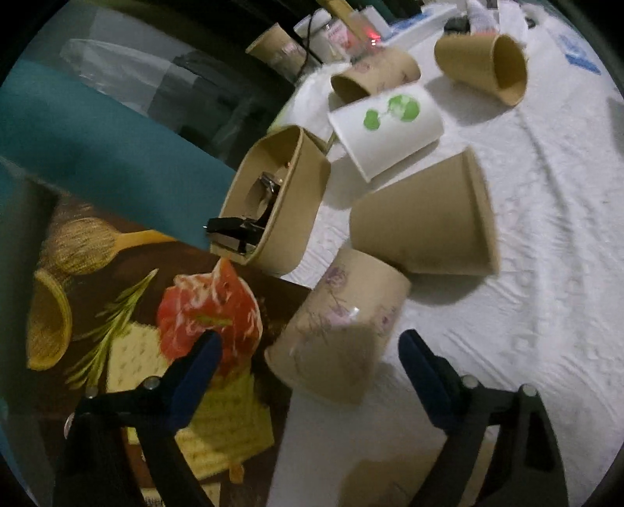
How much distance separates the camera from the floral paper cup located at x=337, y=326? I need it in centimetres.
Estimated at 13.0 centimetres.
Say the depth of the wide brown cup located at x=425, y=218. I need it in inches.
4.2 inches from the camera.
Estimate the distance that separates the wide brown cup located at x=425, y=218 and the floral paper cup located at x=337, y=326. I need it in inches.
2.9 inches
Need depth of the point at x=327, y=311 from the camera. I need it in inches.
It's about 5.3 inches away.
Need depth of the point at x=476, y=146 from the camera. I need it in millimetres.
I'd say 146 millimetres.
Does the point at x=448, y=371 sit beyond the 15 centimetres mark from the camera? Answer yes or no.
no
